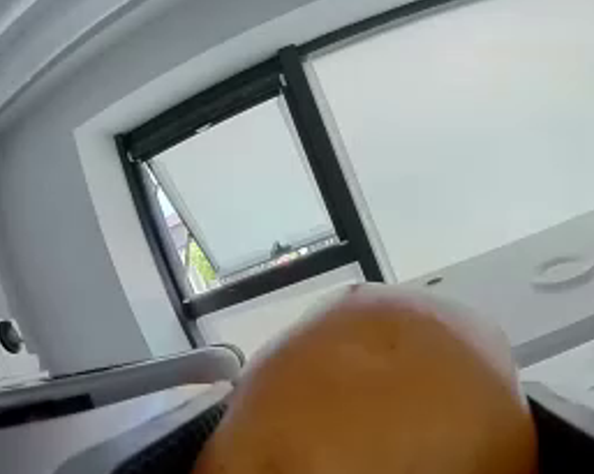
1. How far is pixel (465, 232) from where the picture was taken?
roughly 1319 millimetres
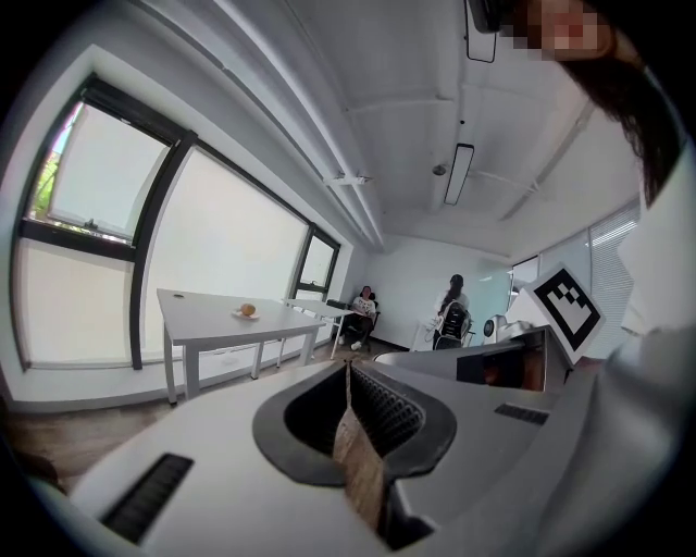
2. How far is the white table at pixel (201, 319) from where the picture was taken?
roughly 508 millimetres
